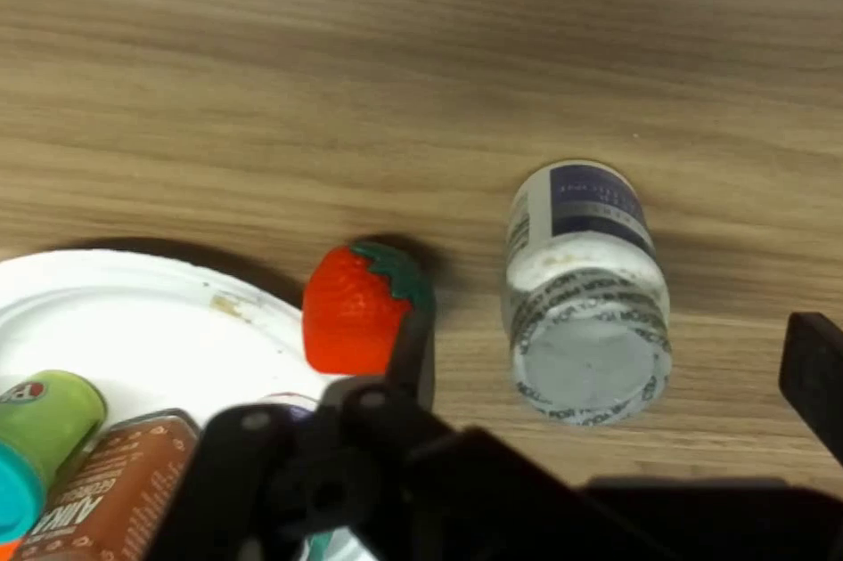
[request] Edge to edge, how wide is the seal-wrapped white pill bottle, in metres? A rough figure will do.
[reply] 0.04
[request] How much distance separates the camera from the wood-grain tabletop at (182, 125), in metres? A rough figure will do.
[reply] 0.23
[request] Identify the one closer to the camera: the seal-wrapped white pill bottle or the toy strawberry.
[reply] seal-wrapped white pill bottle
